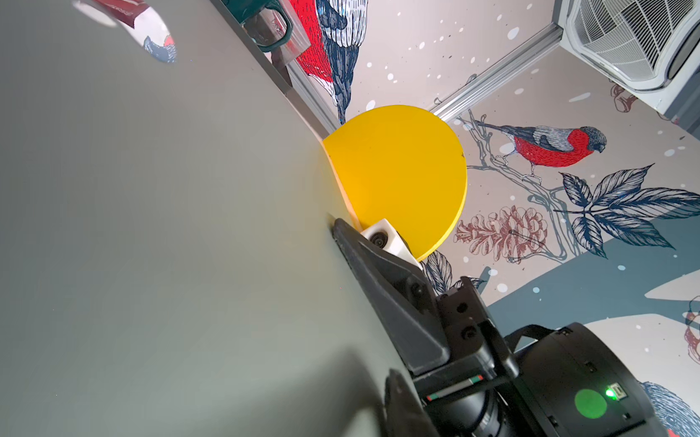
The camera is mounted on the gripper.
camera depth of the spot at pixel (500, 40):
65.3 cm.
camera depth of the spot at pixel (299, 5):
46.5 cm.
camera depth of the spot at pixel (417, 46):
59.2 cm.
